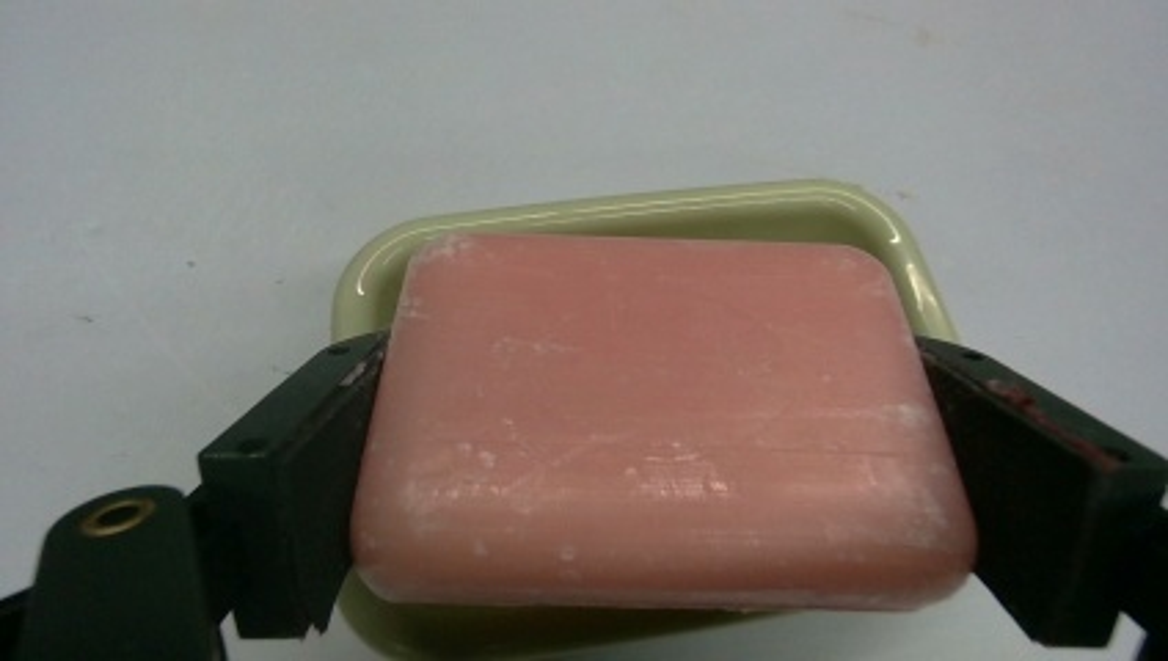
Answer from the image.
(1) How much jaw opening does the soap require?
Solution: ~5cm
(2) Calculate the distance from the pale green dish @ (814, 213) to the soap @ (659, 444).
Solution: ~8cm
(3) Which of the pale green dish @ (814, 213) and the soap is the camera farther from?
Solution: the pale green dish
